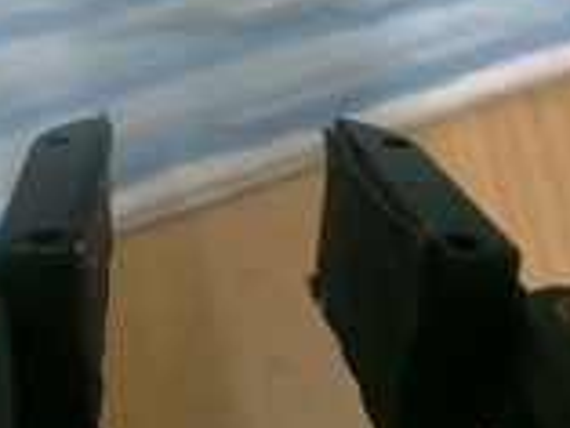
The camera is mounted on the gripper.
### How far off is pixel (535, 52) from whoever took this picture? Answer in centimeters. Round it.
About 21 centimeters.

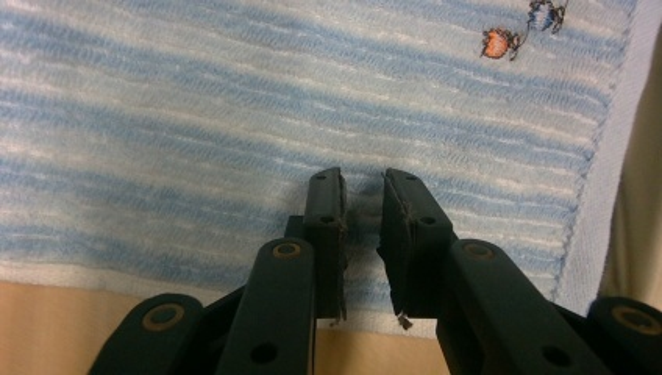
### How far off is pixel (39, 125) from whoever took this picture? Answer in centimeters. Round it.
About 11 centimeters.

